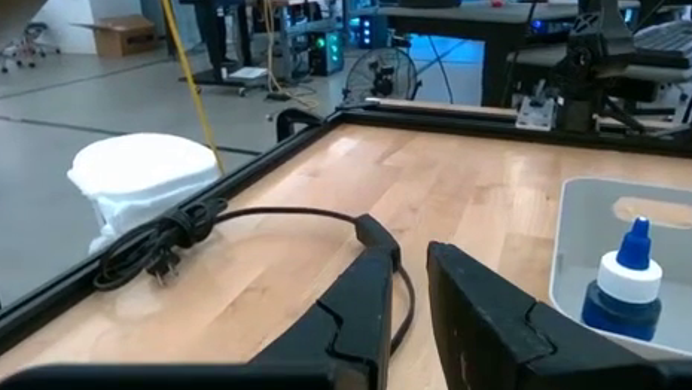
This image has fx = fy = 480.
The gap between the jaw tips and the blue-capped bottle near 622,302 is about 189 mm.
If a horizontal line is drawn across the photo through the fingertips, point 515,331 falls below it.
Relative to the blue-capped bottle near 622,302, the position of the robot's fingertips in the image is higher.
